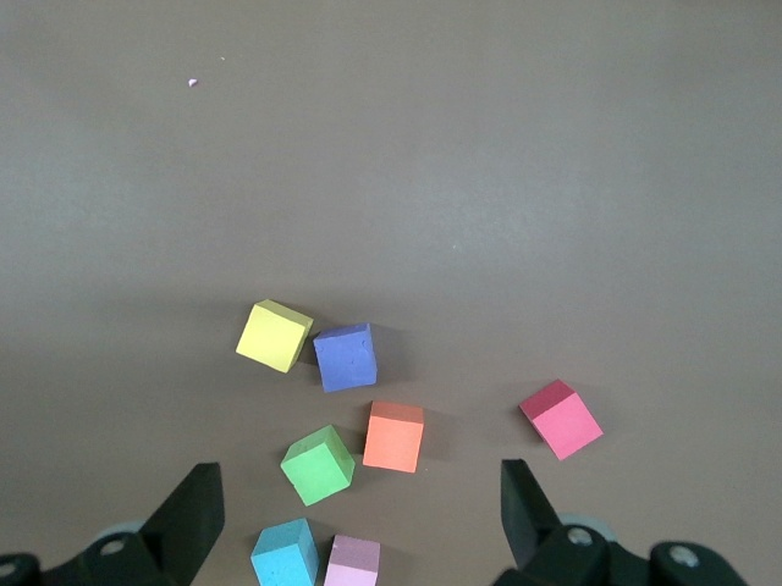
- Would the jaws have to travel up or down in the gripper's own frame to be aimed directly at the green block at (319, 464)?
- It's down.
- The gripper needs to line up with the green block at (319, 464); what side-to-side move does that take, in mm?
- Probably 71 millimeters left.
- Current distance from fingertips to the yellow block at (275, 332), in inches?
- 15.0 inches, roughly.
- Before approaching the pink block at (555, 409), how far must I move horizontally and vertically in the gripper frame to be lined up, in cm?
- Move the gripper 19.6 centimeters right and 11.1 centimeters down.
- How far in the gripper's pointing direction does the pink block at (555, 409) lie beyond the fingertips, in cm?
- 35.4 centimeters forward.
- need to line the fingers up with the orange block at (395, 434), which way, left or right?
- The answer is right.
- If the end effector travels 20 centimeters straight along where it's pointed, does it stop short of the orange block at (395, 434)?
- Yes
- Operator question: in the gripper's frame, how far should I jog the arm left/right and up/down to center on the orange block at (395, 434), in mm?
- You'd move 16 millimeters right and 140 millimeters down.
